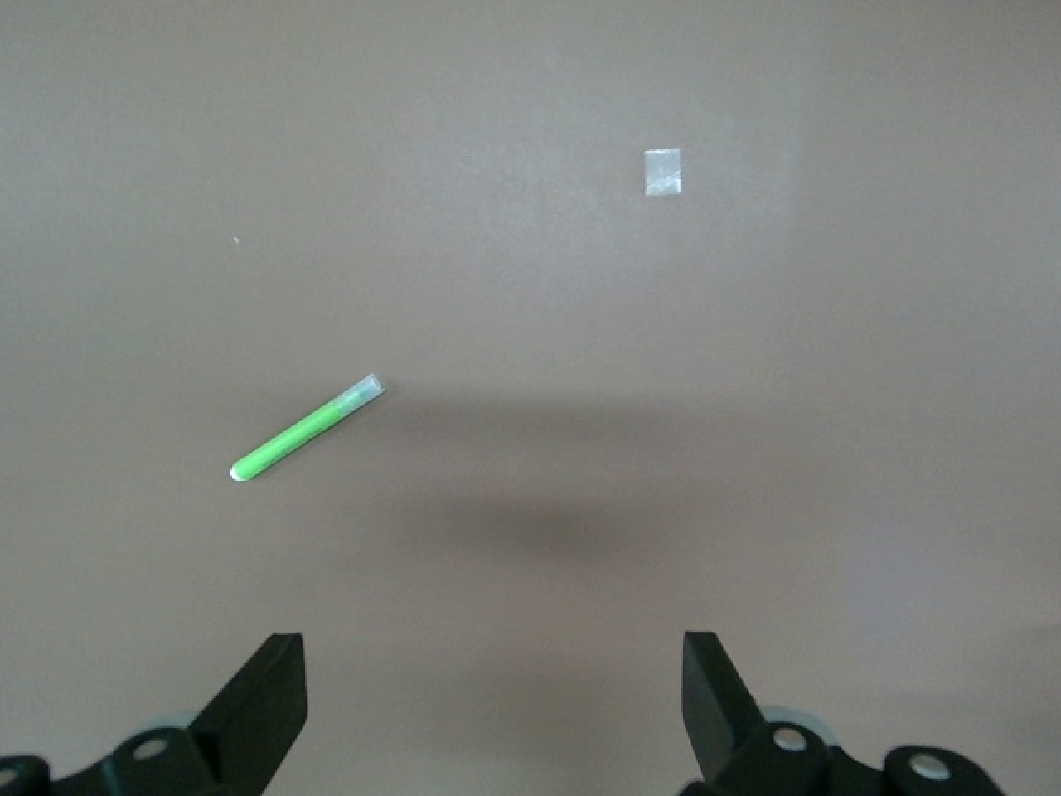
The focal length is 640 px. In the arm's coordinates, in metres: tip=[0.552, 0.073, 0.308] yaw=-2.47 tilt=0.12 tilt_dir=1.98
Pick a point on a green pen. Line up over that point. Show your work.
Green pen: at (348, 402)
Spot straight below the gripper: (535, 402)
Gap right in the image ≈ -0.135 m
Gap up in the image ≈ 0.004 m
Image right, in the arm's axes = (cos(yaw), sin(yaw)) = (cos(-2.47), sin(-2.47)) = (-0.783, -0.622)
Image up, in the arm's axes = (-sin(yaw), cos(yaw)) = (0.622, -0.783)
Move = gap right × image right + gap up × image up = -0.135 × (-0.783, -0.622) + 0.004 × (0.622, -0.783) = (0.108, 0.081) m
Target = tip + move = (0.552, 0.073) + (0.108, 0.081) = (0.660, 0.154) m
Distance to move = √(0.108² + 0.081²) = 0.135 m
Lined up to begin with (within 0.02 m)? 0.135 ≥ 0.02, so no
